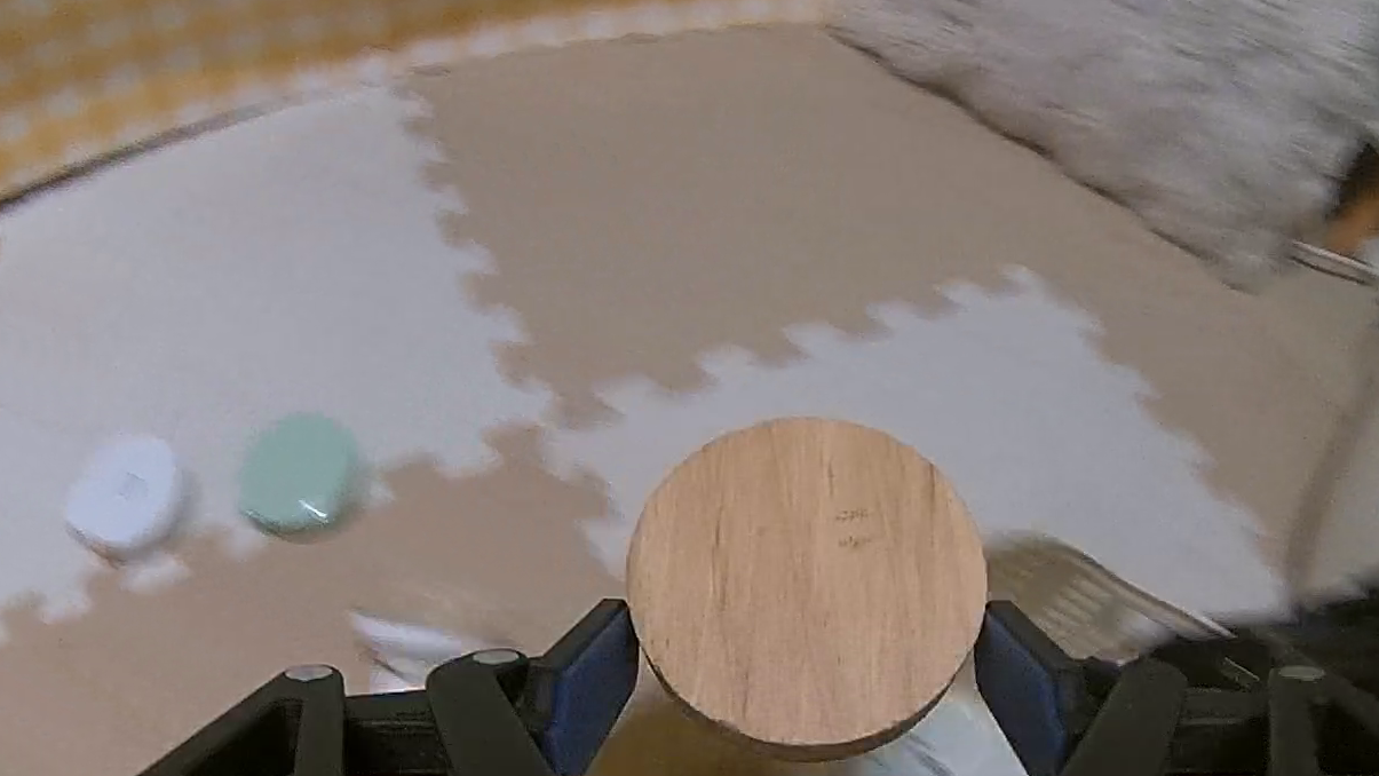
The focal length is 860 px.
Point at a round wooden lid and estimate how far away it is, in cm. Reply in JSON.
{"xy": [806, 573], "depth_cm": 13.7}
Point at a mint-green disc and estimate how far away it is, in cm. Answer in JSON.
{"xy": [296, 481], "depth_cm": 28.4}
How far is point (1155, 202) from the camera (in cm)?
51.7
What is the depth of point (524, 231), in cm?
40.4
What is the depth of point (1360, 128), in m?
0.470
